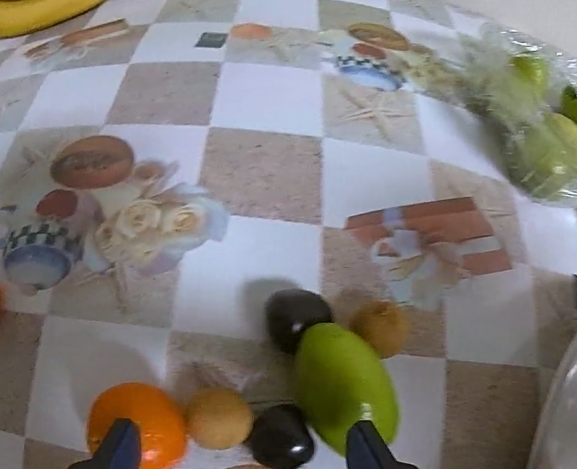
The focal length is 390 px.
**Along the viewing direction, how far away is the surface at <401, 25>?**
31.1 centimeters.

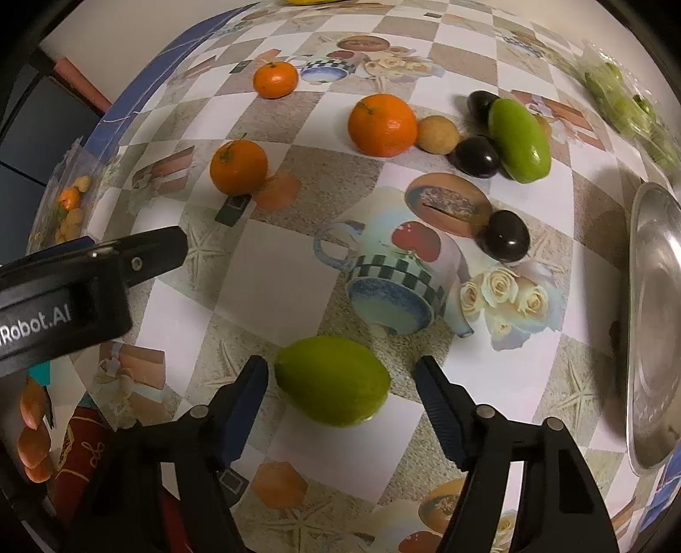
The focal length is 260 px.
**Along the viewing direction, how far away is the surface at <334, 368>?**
10.1 centimeters.

